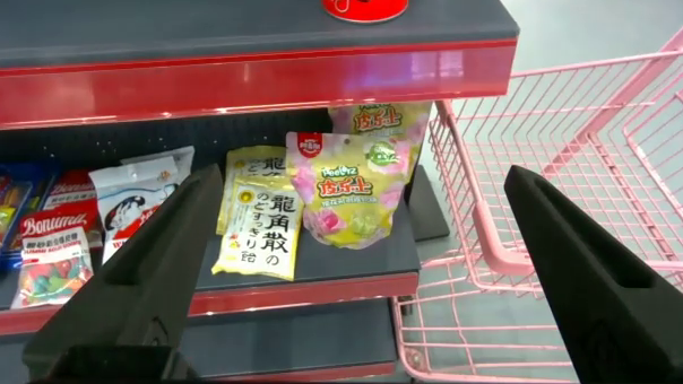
Work out how far pixel (130, 223) is from the camera's viewpoint. A rough figure will do.
around 600 mm
Tell me the distance from the viewpoint to pixel (137, 159). A rough figure will do.
around 692 mm
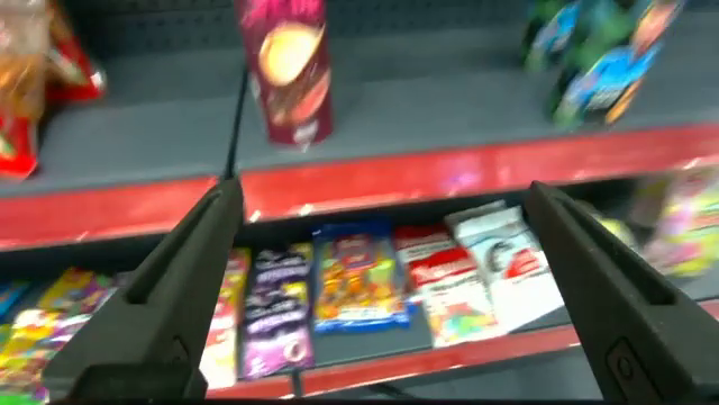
Work out how far the maroon can at (290, 68) is from the camera's viewpoint. A rough figure will do.
around 267 mm
Tell me the distance from the viewpoint to pixel (116, 377). A rough figure will do.
around 61 mm
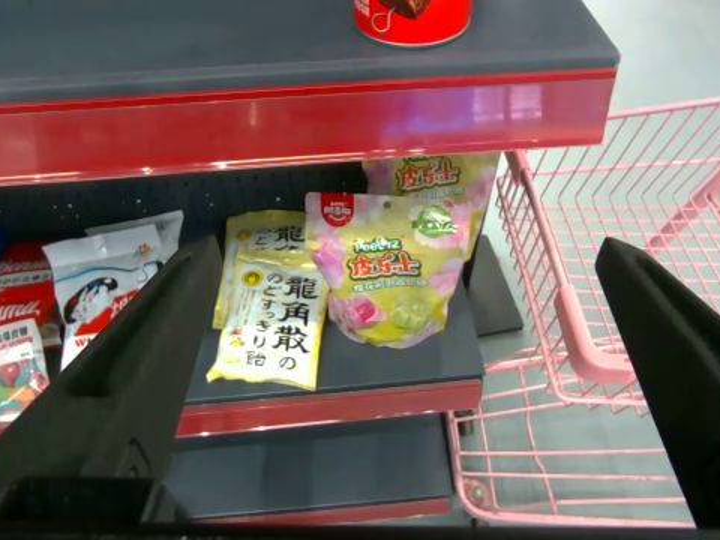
Work out how far pixel (297, 158) is from the camera's viewpoint. A rough figure will do.
around 266 mm
Tell me the distance from the viewpoint to pixel (678, 224). A rough figure will do.
around 752 mm
